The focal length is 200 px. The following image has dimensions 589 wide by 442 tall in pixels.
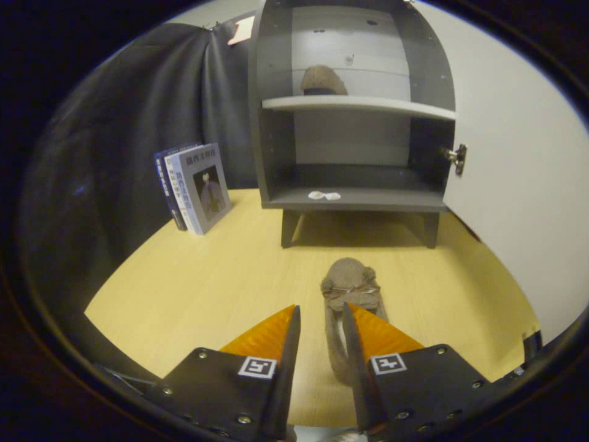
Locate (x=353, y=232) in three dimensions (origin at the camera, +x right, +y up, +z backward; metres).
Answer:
(0.138, -0.030, -0.455)

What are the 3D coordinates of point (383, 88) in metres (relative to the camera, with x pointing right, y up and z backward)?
(0.231, 0.441, -0.408)

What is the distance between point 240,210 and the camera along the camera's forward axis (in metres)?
0.609

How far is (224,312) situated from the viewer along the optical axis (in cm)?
28.8

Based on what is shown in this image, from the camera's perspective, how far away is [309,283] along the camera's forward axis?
0.335 m

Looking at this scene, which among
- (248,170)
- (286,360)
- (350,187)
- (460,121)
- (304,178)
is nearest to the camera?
(286,360)

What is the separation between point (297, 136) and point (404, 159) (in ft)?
1.117

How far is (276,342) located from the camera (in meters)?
0.088

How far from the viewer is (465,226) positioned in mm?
427

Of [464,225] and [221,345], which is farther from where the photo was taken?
[464,225]

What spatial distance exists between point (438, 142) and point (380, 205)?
0.236 metres

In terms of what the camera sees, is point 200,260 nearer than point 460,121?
No

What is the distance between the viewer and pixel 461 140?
0.220 metres

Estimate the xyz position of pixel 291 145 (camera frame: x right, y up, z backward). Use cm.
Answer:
(-1.4, 23.3, -50.6)

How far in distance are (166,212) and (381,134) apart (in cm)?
84.5

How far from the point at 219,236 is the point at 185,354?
13.46 inches

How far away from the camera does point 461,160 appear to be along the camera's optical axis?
0.230 meters

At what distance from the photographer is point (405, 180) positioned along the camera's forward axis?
16.63 inches

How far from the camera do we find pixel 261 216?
565 mm

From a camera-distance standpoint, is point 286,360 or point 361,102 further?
point 361,102

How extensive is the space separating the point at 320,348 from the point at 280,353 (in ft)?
0.647

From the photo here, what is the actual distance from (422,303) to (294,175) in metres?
0.422

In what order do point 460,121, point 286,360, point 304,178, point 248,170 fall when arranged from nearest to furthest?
point 286,360 → point 460,121 → point 304,178 → point 248,170
